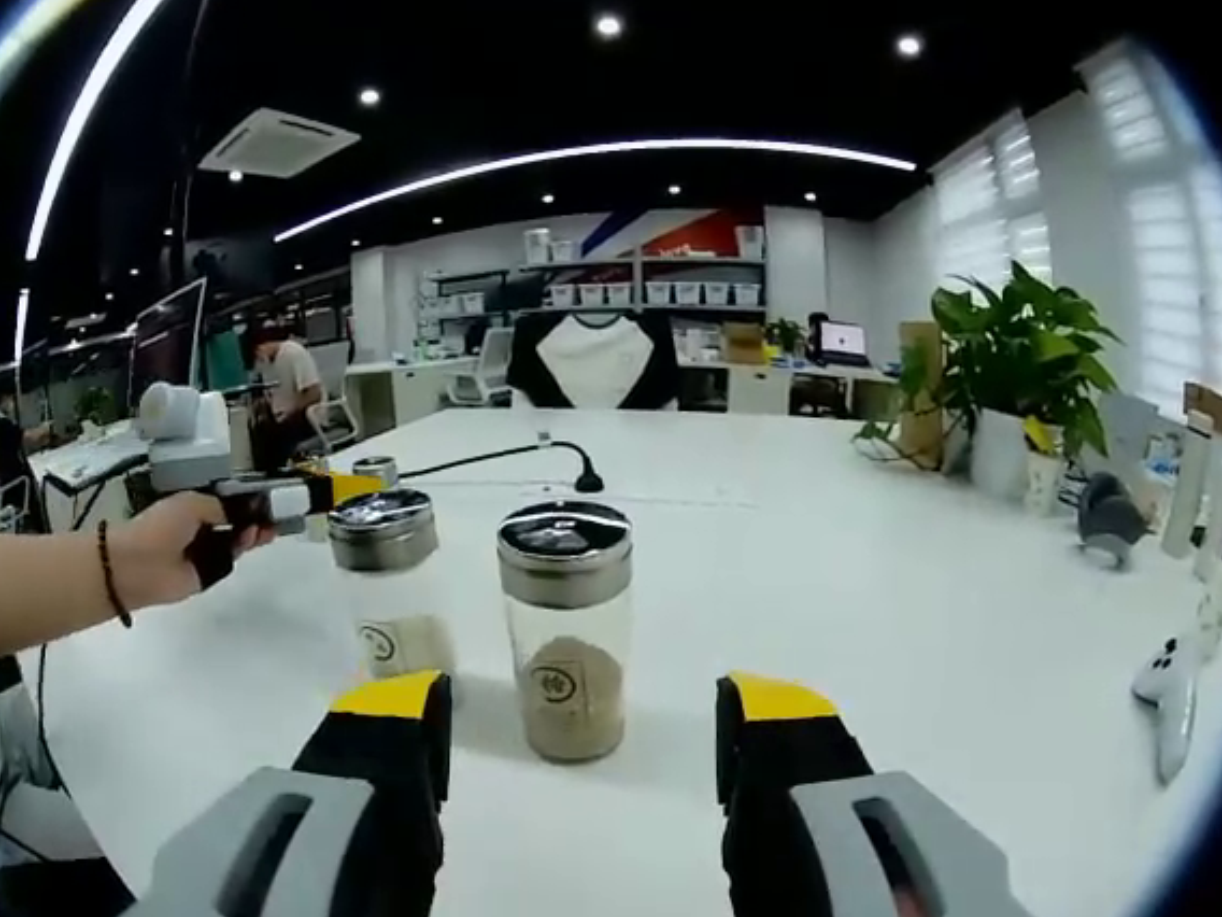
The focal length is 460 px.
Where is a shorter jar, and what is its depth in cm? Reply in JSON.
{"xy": [560, 549], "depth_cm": 16.1}
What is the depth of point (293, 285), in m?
5.15
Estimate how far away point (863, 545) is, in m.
0.39
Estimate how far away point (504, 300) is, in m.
3.67
